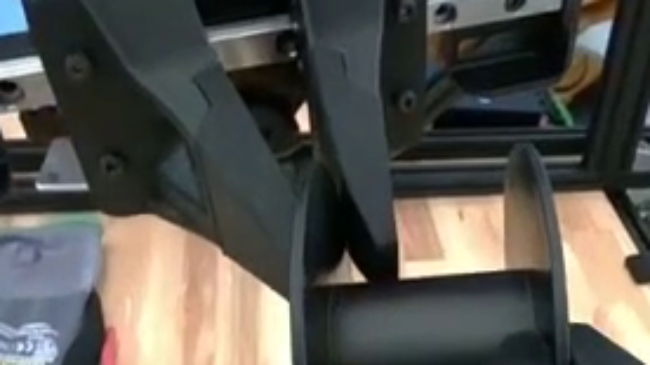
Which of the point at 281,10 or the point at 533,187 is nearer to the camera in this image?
the point at 533,187

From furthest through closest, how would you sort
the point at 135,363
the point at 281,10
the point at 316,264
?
the point at 135,363 > the point at 281,10 > the point at 316,264

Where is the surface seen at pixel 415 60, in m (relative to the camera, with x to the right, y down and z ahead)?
(0.022, -0.029, 0.184)

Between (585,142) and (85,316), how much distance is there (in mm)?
400

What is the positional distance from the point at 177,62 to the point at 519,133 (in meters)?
0.547

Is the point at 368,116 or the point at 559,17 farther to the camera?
the point at 559,17

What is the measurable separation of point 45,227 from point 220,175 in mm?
444

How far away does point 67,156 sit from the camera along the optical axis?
0.624 m

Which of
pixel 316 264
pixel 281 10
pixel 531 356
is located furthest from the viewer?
pixel 281 10

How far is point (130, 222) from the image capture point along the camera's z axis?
595 millimetres

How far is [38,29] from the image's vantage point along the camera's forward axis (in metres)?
0.159

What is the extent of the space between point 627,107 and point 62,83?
1.666 ft

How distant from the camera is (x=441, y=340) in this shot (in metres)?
0.108

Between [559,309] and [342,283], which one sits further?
[342,283]

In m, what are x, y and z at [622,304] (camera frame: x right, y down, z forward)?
(0.211, 0.087, 0.512)

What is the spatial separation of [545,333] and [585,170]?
1.835 ft

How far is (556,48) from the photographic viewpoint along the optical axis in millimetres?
212

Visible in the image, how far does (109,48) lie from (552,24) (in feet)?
0.391

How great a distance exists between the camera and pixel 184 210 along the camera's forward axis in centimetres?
17.1

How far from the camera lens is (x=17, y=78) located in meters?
0.177

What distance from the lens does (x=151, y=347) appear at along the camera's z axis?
19.40 inches

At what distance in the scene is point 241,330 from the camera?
50.2 centimetres

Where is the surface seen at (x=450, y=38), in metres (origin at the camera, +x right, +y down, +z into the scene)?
(0.036, -0.040, 0.213)
